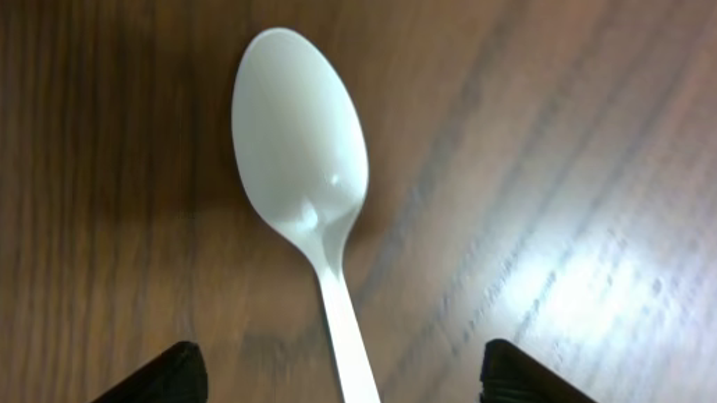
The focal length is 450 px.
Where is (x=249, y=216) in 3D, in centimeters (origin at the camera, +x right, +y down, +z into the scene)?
(-3.3, 0.5, 13.7)

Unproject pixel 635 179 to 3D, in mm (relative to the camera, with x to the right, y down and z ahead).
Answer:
(81, -6, 136)

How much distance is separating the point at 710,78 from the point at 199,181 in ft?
0.49

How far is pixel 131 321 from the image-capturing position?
0.14 m

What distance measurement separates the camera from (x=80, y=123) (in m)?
0.13

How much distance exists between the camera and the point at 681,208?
0.14 m

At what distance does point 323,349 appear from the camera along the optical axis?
5.79 inches

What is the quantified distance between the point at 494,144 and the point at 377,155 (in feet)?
0.11

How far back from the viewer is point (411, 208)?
137 mm

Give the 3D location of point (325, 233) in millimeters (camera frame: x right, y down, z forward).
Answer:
(-10, 10, 138)

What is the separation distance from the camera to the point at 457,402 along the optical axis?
0.15 meters

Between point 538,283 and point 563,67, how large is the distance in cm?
6.4

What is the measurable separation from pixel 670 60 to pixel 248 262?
0.440 ft

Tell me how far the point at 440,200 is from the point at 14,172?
13.1 cm

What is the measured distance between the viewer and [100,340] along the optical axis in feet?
0.48

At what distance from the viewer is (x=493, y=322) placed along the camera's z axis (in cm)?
14.6

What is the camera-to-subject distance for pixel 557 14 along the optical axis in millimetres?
126

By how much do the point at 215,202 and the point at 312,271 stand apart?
0.120ft
